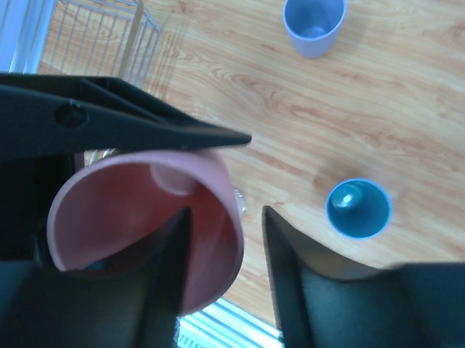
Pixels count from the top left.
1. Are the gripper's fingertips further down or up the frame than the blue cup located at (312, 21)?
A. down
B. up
A
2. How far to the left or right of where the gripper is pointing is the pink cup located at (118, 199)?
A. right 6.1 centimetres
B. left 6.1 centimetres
B
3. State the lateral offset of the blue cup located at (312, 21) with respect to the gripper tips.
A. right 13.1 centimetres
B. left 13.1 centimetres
A
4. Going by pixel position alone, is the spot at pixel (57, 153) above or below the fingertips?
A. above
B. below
A
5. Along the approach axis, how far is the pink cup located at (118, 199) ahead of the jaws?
0.9 centimetres.
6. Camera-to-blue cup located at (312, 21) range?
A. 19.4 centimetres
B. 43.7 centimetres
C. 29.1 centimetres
B
